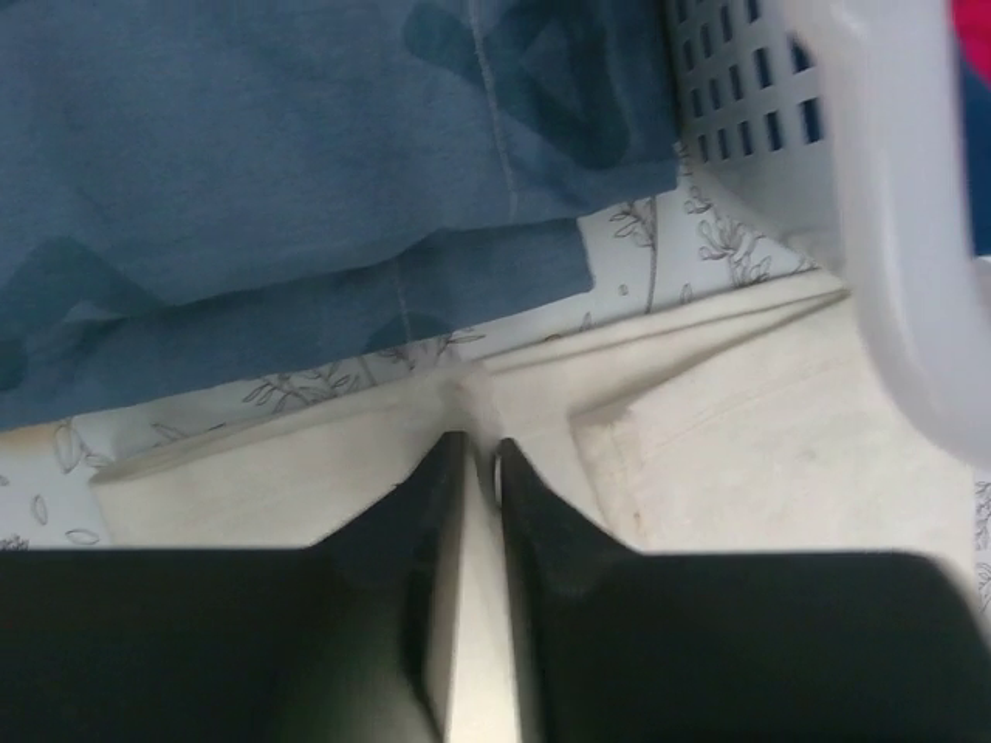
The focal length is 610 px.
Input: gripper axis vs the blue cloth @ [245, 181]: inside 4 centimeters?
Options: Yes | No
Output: No
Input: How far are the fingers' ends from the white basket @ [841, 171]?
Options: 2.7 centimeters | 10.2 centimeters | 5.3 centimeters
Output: 10.2 centimeters
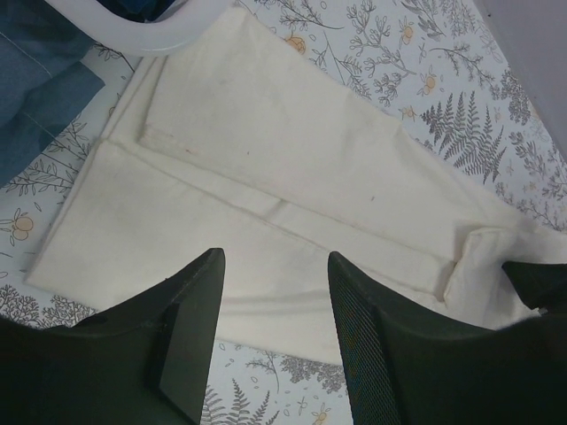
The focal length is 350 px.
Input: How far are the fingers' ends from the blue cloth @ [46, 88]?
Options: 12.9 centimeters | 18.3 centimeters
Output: 18.3 centimeters
